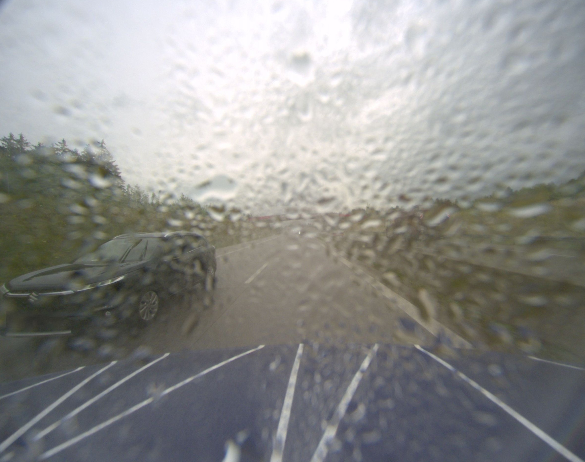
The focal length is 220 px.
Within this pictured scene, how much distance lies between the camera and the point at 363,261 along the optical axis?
1030 centimetres

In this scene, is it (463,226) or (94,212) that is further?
(94,212)

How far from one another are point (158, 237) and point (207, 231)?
44.8 feet

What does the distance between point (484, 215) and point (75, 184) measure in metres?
45.4

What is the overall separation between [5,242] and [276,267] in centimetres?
1223

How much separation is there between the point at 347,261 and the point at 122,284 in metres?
8.95

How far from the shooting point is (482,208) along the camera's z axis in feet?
108

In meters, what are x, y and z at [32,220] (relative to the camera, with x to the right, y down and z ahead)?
(-15.19, -0.63, 13.88)

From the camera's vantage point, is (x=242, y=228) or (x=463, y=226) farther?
(x=242, y=228)

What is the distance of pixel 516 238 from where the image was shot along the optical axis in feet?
52.4

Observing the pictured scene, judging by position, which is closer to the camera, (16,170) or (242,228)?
(16,170)

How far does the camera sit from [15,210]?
13.9 meters

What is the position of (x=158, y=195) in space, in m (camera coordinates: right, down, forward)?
(-18.98, -5.06, 32.97)

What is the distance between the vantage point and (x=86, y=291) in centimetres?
340

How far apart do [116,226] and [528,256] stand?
27.6m

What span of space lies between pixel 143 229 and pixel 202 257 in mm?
18800

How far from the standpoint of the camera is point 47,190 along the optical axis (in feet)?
62.4

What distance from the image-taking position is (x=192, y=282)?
517cm

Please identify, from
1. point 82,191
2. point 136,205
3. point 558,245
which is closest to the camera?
point 558,245

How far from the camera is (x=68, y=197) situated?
19.6 m

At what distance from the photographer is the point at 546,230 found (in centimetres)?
1743

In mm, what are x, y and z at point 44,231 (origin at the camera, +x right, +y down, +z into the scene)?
(-14016, 42, 13397)

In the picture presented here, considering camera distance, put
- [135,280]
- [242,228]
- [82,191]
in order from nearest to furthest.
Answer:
1. [135,280]
2. [82,191]
3. [242,228]
